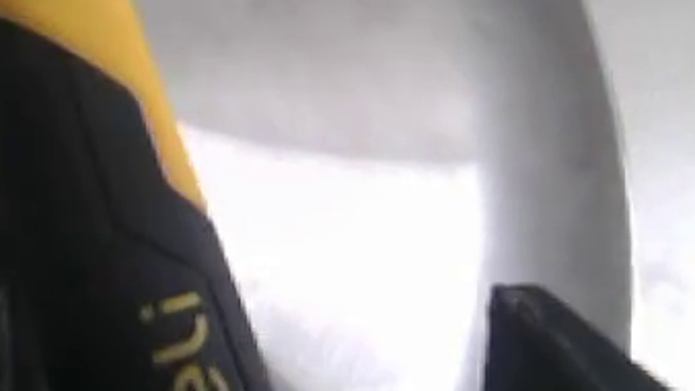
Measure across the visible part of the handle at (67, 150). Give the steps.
Actual span: about 2.5 cm
Edge pixels: (3, 172), (172, 115)
Span in the image = sqrt((172 - 3)^2 + (172 - 115)^2) = 178 px
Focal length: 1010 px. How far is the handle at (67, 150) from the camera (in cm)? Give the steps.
Distance from the camera = focal length * actual span / span in the image = 1010 * 2.5 / 178 = 14.2 cm
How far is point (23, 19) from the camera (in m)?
0.140
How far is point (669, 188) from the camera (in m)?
0.243
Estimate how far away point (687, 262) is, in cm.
23.7
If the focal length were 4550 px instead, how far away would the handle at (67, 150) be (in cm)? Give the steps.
Distance from the camera = focal length * actual span / span in the image = 4550 * 2.5 / 178 = 63.9 cm
